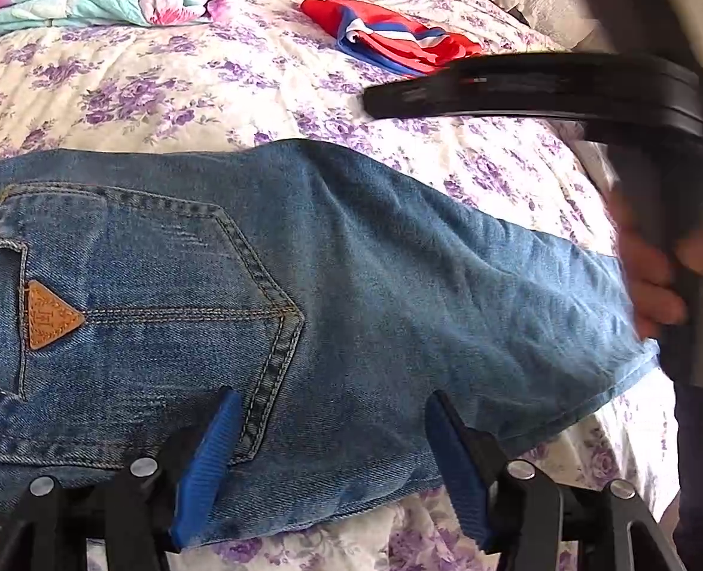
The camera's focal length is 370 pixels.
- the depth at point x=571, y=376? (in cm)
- Approximately 20cm.
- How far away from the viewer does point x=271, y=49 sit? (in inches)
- Somewhere near 12in.
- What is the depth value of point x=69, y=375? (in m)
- I'd say 0.09m.
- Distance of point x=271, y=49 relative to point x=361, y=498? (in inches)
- approx 15in
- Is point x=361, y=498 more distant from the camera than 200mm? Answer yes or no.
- No.
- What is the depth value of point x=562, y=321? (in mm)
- Around 225mm.
